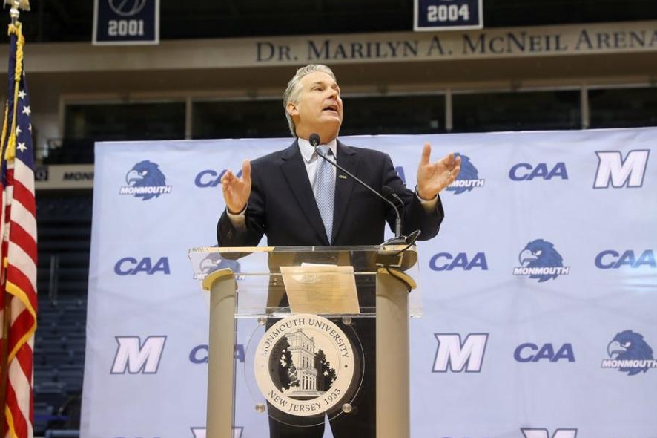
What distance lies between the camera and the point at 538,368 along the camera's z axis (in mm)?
4180

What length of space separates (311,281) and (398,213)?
1.23 ft

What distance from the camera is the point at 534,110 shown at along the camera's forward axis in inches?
458

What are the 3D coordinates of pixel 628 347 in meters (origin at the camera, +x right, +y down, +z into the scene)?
(1.44, 0.62, 4.15)

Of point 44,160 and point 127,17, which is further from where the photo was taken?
point 44,160

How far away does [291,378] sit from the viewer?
185 cm

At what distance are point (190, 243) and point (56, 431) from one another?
161 centimetres

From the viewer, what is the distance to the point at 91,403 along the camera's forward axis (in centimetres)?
439

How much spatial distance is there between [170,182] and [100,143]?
17.1 inches

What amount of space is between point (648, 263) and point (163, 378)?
2475 millimetres

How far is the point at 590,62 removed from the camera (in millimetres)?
11324

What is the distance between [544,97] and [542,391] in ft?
26.6

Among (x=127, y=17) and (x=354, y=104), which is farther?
(x=354, y=104)

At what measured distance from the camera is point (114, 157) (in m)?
4.61

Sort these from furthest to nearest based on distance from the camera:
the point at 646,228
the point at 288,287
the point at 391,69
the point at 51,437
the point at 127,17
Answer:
the point at 391,69 > the point at 127,17 > the point at 51,437 > the point at 646,228 > the point at 288,287

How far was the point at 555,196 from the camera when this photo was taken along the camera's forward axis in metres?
4.34

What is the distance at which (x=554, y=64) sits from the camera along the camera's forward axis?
1135 centimetres

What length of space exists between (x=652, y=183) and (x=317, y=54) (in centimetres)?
756

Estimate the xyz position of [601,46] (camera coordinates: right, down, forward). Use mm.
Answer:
(3494, -2205, 11027)

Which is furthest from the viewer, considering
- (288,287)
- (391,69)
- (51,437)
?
(391,69)

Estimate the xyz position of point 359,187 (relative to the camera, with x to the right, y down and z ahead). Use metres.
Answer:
(0.09, -0.09, 2.46)

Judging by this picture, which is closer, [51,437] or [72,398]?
[51,437]

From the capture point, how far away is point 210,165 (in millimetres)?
4559
